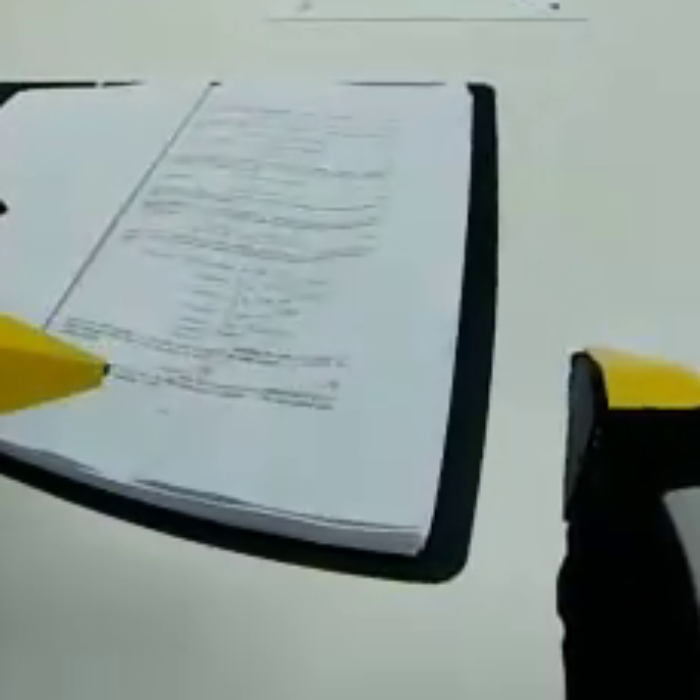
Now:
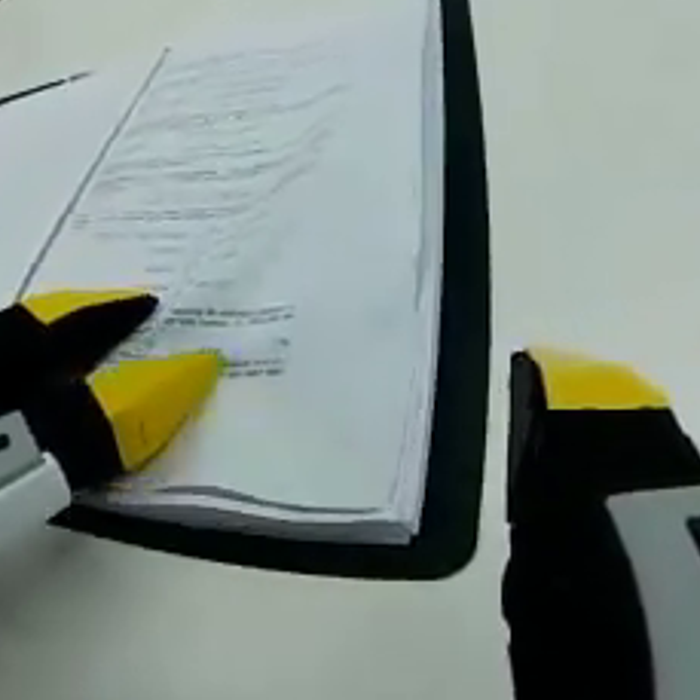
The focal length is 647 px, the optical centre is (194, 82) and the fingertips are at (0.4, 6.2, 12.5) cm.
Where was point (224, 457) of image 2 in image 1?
[267, 471]
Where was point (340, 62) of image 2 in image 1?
[382, 143]
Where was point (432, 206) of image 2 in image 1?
[456, 295]
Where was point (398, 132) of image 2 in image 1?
[431, 224]
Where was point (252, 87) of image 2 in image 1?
[297, 144]
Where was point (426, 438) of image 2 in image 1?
[437, 475]
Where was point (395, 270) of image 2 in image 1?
[428, 341]
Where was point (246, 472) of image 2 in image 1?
[286, 485]
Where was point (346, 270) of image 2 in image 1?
[382, 334]
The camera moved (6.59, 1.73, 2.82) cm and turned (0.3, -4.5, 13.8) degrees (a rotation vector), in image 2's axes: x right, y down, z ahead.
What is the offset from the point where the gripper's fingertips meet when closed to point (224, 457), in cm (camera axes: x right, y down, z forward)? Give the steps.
In image 1: (267, 471)
Lens distortion: too large to triangulate
Depth: about 16.3 cm
Right of the camera: about 0.9 cm
Down from the camera: about 10.8 cm
From the fingertips = (right, down, depth) - fingertips = (0.9, 10.8, 16.3) - (0.4, 6.2, 12.5) = (0.5, 4.6, 3.8) cm
If I closed now, would that point be between the fingertips? no
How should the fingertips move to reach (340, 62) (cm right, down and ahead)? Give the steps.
In image 1: (382, 143)
Lens distortion: small
With the camera's turn undone = (382, 143) rotated by (-0.3, 4.5, -13.8) degrees = (448, 94)
Disparity in x = 448 - 340 = 108 px
Pixels from centre = 448 - 194 = 254 px
Depth = (focal length * move right - pixels from centre * move ahead) / disparity = (647 * 6.59 - 254 * 2.82) / 108 = (4263.73 - 716.28) / 108 = 3547.45 / 108 = 32.8 cm
Right of the camera: about 7.6 cm
Down from the camera: about -1.0 cm
From the fingertips = (right, down, depth) - fingertips = (7.6, -1.0, 32.8) - (0.4, 6.2, 12.5) = (7.2, -7.2, 20.3) cm
If I closed now, would that point be between the fingertips? no
